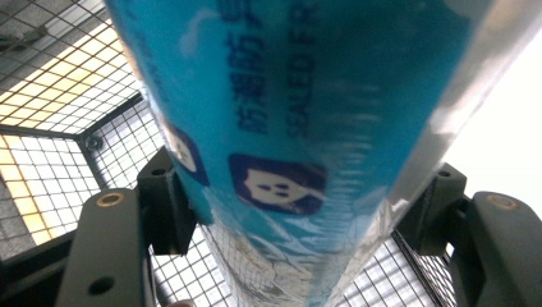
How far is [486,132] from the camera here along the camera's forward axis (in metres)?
0.222

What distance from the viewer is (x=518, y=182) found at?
21.8cm

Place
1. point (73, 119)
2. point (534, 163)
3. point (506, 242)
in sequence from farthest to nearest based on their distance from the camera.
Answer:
point (73, 119) > point (534, 163) > point (506, 242)

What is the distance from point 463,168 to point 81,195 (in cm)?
33.3

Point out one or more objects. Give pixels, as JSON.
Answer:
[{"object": "package", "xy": [301, 140]}]

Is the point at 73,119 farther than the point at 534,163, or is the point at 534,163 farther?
the point at 73,119

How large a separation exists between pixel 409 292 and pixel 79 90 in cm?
32.3

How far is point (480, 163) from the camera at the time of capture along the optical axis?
22.1 centimetres

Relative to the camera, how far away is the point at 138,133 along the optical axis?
0.858 feet

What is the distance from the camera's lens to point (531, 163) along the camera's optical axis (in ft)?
0.713

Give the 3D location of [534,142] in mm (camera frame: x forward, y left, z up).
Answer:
(218, -208, 9)

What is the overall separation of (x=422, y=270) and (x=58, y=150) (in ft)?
1.094

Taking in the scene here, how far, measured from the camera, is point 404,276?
22.5 cm

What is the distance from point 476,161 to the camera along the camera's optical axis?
22.2 centimetres

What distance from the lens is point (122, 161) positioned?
10.33 inches

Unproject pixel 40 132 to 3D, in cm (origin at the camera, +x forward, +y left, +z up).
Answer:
(23.8, 20.0, 1.8)

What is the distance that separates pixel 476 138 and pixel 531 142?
0.133ft

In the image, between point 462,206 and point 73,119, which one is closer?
point 462,206
